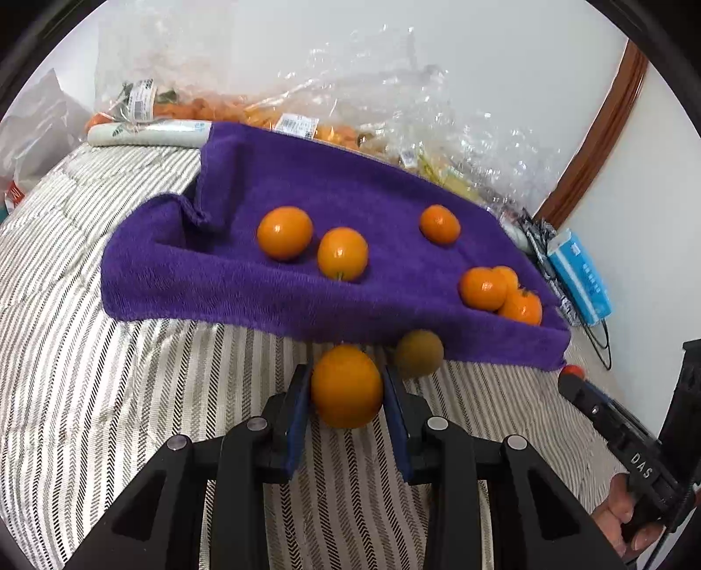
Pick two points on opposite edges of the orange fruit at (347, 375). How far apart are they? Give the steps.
Real span ≈ 3.6 cm
Edges: (347, 344), (347, 428)
Span in pixels = 428 - 344 = 84 px
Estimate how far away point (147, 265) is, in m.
0.095
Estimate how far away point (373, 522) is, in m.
0.092
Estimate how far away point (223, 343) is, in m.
0.124
